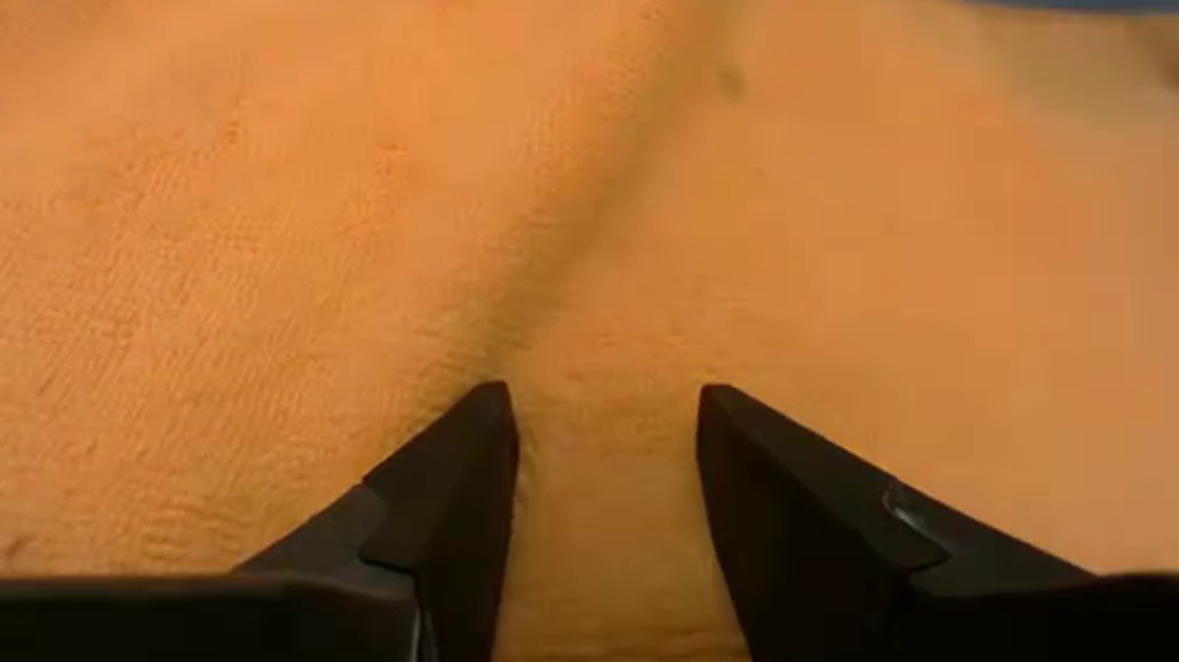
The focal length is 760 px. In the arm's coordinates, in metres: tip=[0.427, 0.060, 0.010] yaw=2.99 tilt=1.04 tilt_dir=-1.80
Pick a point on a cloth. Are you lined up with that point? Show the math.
Cloth: pixel (259, 158)
Where the gripper would land, going straight down: (596, 436)
Offset right in the image ≈ -0.058 m
Offset up in the image ≈ 0.048 m
Image right, in the arm's axes = (cos(yaw), sin(yaw)) = (cos(2.99), sin(2.99)) = (-0.989, 0.151)
Image up, in the arm's axes = (-sin(yaw), cos(yaw)) = (-0.151, -0.989)
Move = offset right * image right + offset up * image up = -0.058 * (-0.989, 0.151) + 0.048 * (-0.151, -0.989) = (0.050, -0.056) m
Target = tip + move = (0.427, 0.060) + (0.050, -0.056) = (0.477, 0.004) m
Length of the move = sqrt(0.050^2 + (-0.056)^2) = 0.075 m
Lined up (within 0.02 m)? 0.075 >= 0.02, so no
